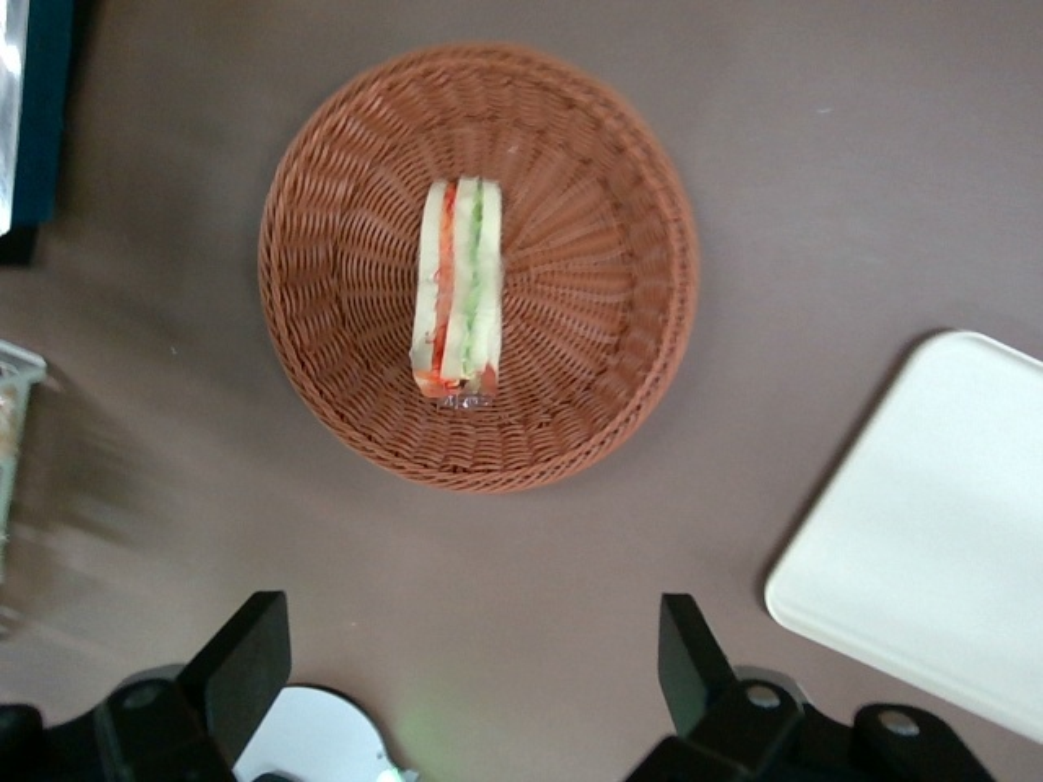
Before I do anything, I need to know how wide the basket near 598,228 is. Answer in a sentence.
The basket near 598,228 is roughly 291 mm across.
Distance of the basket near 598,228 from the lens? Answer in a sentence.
The camera sees the basket near 598,228 at a depth of 442 mm.
